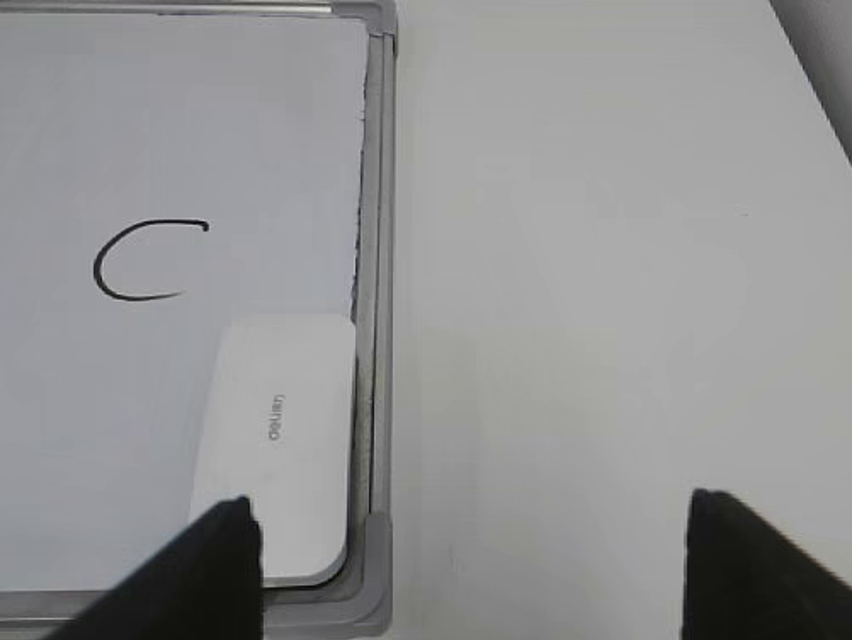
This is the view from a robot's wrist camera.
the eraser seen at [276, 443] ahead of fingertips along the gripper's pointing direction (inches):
9
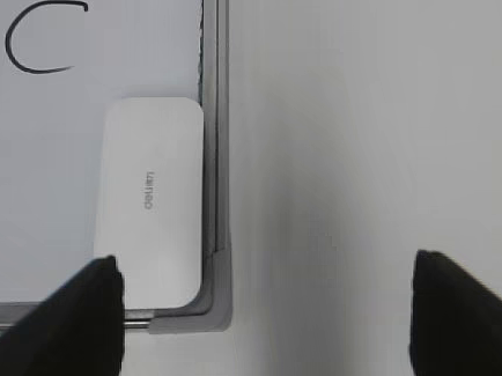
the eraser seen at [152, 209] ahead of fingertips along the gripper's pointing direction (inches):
8
